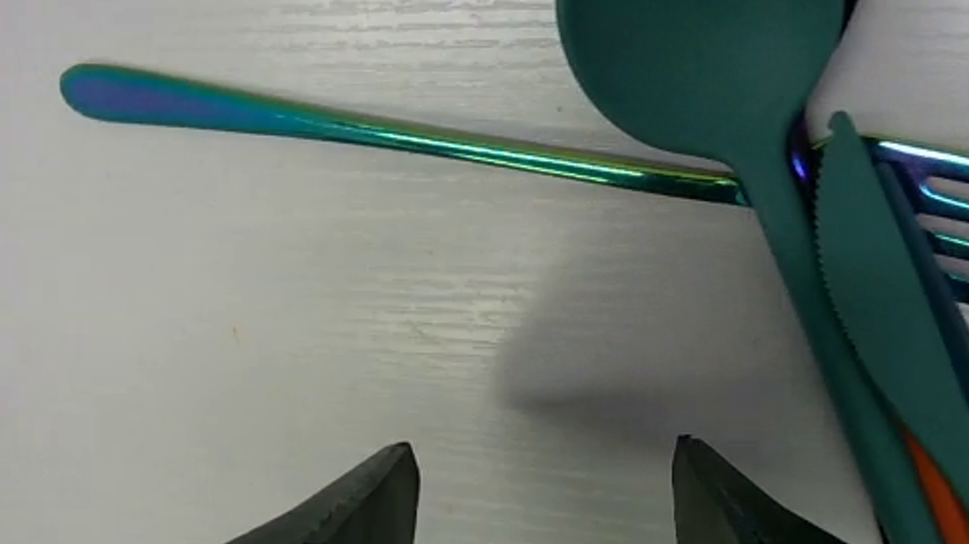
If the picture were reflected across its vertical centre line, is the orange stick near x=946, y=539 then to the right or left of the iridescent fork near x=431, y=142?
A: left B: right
A
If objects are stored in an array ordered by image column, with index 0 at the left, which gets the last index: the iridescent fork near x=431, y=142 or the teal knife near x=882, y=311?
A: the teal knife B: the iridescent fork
A
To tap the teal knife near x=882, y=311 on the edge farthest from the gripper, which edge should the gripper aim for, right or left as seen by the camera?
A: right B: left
A
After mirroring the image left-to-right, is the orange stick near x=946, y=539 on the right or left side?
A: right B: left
B
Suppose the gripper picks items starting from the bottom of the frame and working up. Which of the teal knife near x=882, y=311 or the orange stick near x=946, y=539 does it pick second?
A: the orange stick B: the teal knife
B
